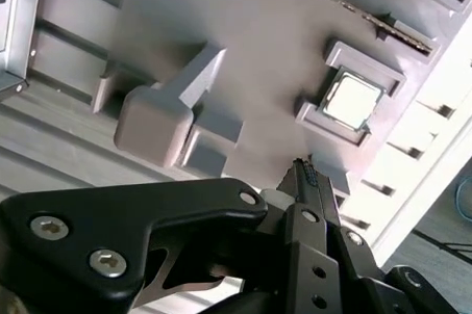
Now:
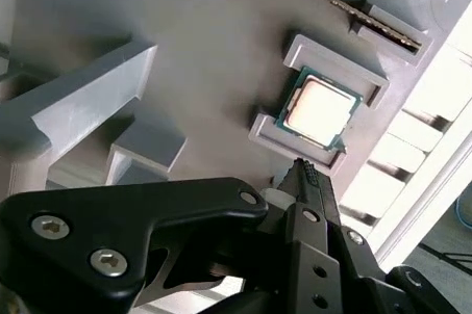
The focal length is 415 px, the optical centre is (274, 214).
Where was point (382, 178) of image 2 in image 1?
[398, 155]
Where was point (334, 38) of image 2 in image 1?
[365, 44]
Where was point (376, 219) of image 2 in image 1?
[392, 190]
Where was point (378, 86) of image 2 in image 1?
[398, 81]
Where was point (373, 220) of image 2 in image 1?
[390, 191]
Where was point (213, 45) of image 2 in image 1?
[270, 49]
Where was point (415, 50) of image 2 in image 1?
[427, 53]
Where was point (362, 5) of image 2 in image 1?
[386, 19]
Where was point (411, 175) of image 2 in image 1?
[421, 153]
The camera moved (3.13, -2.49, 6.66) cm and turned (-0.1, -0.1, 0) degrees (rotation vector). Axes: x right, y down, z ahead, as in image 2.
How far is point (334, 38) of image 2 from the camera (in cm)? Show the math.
Same point in image 1: (365, 44)
Lens distortion: small
Corrected for the turn = (365, 44) rotated by (0.1, 0.1, 0) degrees = (366, 43)
Shift in x = 366 - 334 = 32 px
Pixels from centre = 366 - 274 = 92 px
Depth = (focal length * move right - pixels from centre * move ahead) / shift = (415 * 3.13 - 92 * 6.66) / 32 = (1298.95 - 612.72) / 32 = 686.23 / 32 = 21.4 cm
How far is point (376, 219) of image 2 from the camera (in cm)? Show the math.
Same point in image 1: (392, 190)
Lens distortion: small
Corrected for the turn = (392, 190) rotated by (0.1, 0.1, 0) degrees = (393, 189)
Shift in y = 189 - 219 = -30 px
Pixels from centre = 189 - 214 = -25 px
Depth = (focal length * move down - pixels from centre * move ahead) / shift = (415 * (-2.49) - (-25) * 6.66) / (-30) = (-1033.35 - (-166.5)) / (-30) = -866.85 / (-30) = 28.9 cm
